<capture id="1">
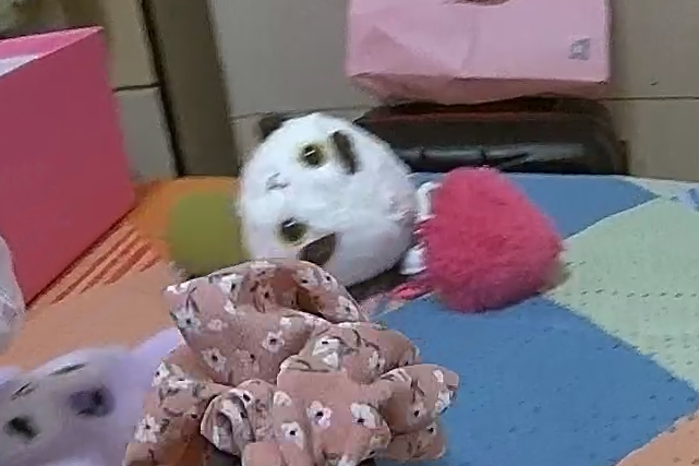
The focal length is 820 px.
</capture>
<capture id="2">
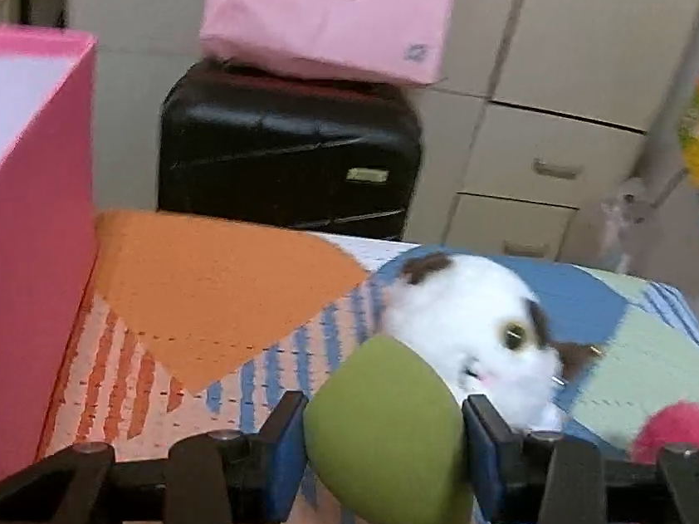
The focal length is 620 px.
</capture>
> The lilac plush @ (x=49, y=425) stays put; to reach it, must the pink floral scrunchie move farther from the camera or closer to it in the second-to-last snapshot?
farther
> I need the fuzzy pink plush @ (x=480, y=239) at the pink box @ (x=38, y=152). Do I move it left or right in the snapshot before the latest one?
left
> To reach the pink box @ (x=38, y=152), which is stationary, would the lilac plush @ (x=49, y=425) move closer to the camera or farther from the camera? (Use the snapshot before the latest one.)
farther
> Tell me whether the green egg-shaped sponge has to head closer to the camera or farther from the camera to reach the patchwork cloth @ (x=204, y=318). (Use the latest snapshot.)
farther
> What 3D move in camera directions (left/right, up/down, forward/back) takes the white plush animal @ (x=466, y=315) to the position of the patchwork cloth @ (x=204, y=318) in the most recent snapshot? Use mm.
left by 106 mm / down by 8 mm / forward by 69 mm
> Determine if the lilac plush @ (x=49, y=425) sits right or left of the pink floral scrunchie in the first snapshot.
left
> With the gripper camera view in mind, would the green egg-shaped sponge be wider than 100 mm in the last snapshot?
no
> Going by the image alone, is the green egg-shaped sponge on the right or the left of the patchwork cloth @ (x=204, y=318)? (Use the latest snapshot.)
right
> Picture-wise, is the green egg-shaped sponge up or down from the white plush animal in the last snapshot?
down
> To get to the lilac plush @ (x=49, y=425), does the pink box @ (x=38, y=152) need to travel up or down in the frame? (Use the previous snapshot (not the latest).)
down
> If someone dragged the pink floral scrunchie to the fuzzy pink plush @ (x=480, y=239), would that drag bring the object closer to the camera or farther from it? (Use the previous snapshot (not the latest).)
farther
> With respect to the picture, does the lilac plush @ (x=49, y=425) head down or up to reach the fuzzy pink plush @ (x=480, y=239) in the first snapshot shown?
up
